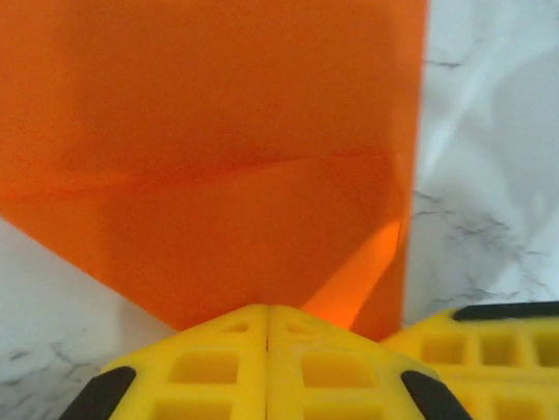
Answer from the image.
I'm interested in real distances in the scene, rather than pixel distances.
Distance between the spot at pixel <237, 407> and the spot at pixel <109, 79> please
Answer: 56 millimetres
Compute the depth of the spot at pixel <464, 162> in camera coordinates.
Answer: 124 millimetres
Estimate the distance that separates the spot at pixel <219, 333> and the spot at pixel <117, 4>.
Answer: 61 millimetres
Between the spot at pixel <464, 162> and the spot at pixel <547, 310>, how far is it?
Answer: 46 millimetres
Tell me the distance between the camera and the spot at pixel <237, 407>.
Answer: 56 millimetres
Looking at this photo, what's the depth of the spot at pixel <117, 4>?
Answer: 67 millimetres
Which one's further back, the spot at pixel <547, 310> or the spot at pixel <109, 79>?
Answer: The spot at pixel <547, 310>
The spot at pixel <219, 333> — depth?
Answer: 77 millimetres
